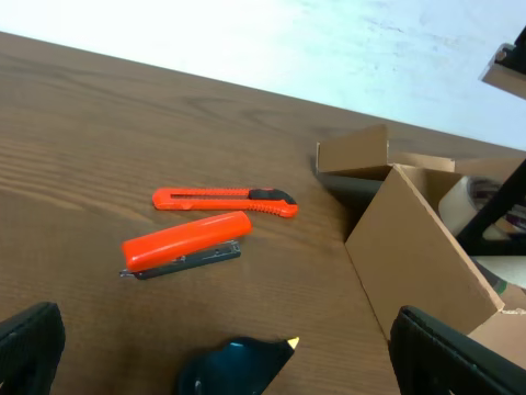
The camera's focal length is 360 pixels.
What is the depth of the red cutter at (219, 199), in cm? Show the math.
Real span ≈ 14.4 cm
Endpoints: (154, 195), (296, 204)
Span in the image = √((296 - 154)² + (204 - 195)²) = 142 px
Distance = focal length · real span / span in the image = 360 · 14.4 / 142 = 36.5 cm
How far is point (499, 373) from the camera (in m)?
0.062
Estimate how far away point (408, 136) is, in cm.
58.7
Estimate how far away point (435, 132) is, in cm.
63.1
